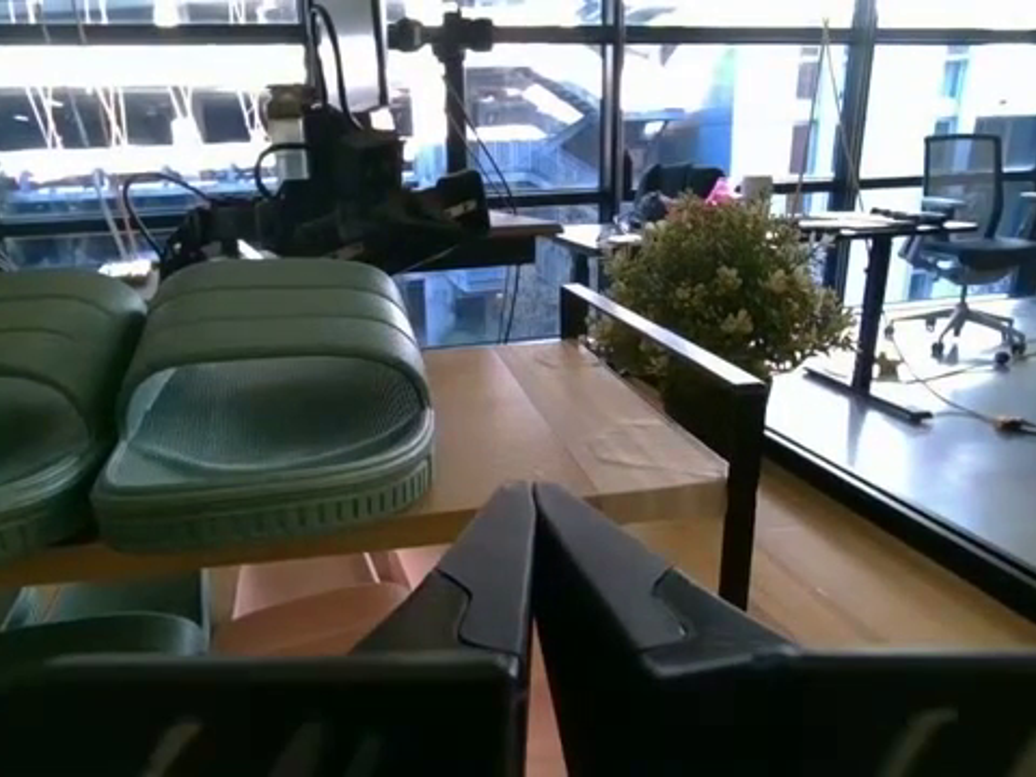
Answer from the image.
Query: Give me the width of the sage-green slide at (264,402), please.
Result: About 10 cm
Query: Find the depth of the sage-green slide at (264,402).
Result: About 27 cm
